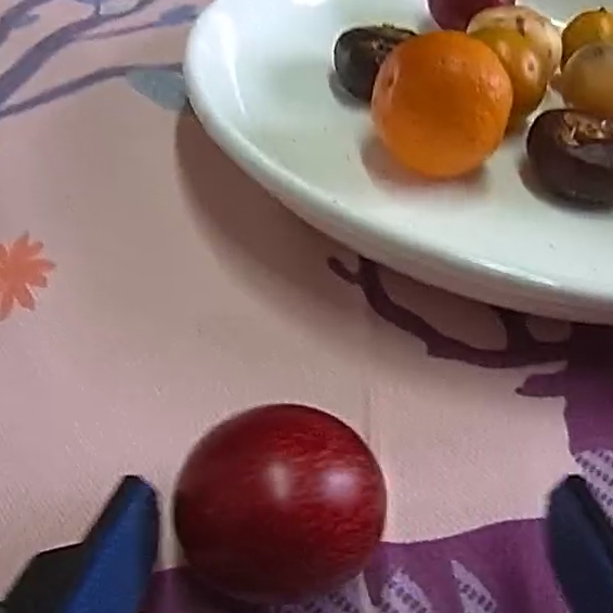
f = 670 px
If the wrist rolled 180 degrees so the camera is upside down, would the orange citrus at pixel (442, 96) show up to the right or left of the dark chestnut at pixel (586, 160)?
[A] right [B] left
A
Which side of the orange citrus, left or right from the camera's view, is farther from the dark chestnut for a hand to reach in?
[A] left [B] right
A
